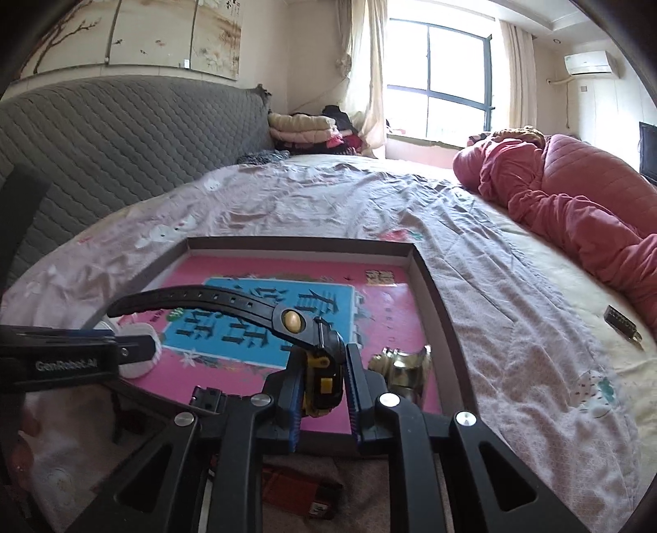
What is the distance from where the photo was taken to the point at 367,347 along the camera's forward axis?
0.18 meters

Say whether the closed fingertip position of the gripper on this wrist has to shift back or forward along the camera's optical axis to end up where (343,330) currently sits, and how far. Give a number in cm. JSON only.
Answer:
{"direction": "forward", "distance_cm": 7.2}

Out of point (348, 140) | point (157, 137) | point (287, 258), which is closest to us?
point (287, 258)

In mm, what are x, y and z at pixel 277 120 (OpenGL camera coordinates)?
(-368, 1262, -1585)

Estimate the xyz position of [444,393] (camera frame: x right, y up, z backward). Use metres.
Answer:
(0.076, -0.069, -0.138)

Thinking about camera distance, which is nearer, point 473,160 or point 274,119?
point 473,160

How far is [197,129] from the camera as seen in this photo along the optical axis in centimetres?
91.0

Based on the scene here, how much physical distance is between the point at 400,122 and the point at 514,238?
314.0cm

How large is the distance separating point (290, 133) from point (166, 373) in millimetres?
1913

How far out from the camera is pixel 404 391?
0.361 feet

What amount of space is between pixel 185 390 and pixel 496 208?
862 millimetres

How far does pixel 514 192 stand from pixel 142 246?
941 millimetres

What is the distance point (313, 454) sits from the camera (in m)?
0.12

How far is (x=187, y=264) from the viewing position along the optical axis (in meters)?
0.30

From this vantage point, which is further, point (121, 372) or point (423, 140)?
point (423, 140)

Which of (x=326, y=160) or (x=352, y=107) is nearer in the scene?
(x=326, y=160)

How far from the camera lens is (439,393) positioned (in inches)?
5.69

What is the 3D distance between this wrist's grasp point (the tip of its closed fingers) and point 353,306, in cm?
10.5

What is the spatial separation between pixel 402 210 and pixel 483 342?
1.215ft

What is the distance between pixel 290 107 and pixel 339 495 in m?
3.03

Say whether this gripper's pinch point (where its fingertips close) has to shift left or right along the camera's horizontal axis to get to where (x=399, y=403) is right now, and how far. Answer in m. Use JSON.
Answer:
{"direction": "right", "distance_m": 0.023}

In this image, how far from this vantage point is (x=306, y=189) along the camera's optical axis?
0.62m

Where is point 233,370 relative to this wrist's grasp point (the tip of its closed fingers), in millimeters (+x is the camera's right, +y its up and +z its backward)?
(-66, -22, -33)

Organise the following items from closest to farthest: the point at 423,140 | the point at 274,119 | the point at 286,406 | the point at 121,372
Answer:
the point at 286,406 → the point at 121,372 → the point at 274,119 → the point at 423,140

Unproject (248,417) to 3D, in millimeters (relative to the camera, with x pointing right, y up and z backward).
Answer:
(-23, -40, -66)

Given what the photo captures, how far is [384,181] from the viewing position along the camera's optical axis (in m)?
0.72

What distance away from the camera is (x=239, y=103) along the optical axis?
1.20 metres
